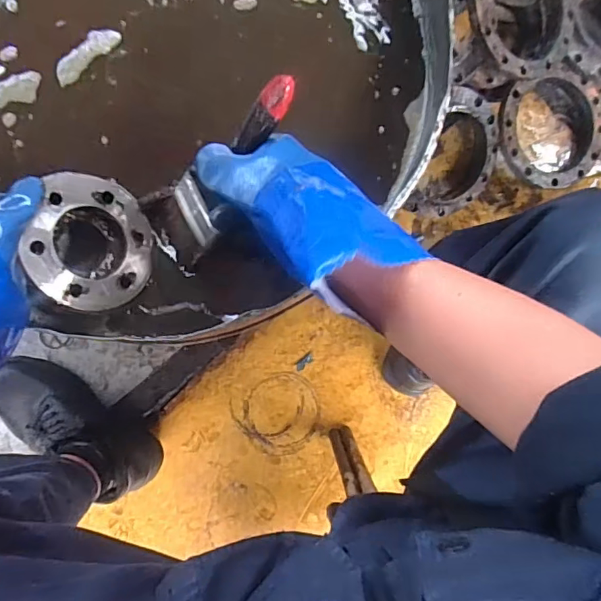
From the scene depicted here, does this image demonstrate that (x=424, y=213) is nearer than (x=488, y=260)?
No

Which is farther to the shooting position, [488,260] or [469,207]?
[469,207]

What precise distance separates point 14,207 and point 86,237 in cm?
11.1

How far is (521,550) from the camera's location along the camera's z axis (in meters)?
0.21

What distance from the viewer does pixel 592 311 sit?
344mm

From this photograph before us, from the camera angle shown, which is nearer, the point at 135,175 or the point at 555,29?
the point at 135,175

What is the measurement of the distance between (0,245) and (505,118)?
738 mm

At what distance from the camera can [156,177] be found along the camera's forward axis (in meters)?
0.50

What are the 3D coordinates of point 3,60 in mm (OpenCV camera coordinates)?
(-287, -233, 494)

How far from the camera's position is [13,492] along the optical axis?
420 mm

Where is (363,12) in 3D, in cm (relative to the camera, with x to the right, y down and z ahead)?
(6.5, -29.8, 51.1)

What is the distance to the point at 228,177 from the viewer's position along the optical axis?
1.234 feet

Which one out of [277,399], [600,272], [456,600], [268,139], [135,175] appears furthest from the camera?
[277,399]

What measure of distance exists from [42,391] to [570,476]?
67.5cm

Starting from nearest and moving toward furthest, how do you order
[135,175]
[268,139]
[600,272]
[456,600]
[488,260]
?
[456,600] → [600,272] → [268,139] → [488,260] → [135,175]

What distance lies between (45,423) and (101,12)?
502 millimetres

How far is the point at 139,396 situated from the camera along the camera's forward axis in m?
0.78

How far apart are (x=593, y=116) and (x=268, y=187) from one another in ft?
2.54

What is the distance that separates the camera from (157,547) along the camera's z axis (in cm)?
77.7

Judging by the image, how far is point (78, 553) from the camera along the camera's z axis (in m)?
0.41

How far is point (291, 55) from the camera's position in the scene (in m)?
0.51

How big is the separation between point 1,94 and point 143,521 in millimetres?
619

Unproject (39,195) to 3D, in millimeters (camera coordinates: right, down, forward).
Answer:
(-205, -83, 401)
